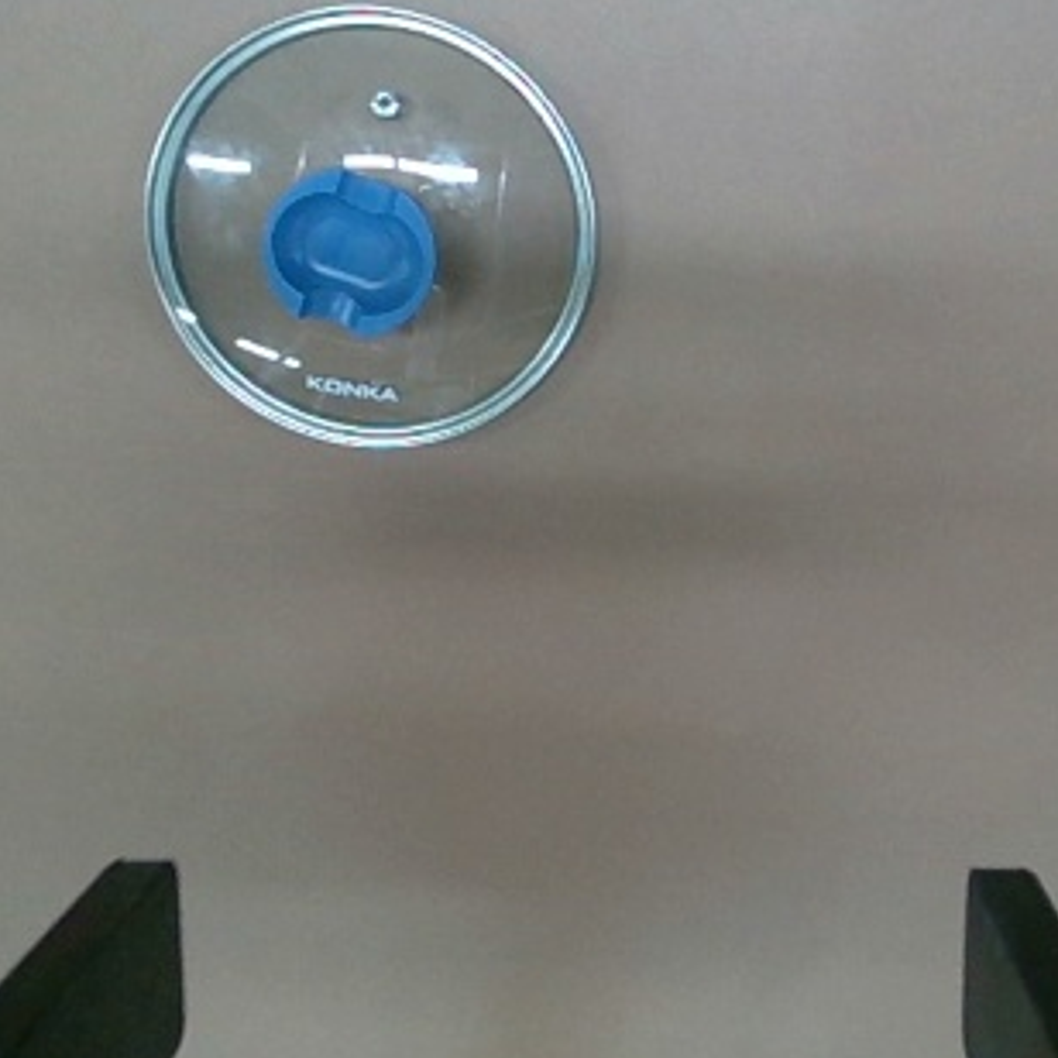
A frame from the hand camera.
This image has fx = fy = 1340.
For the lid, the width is 17 centimetres.
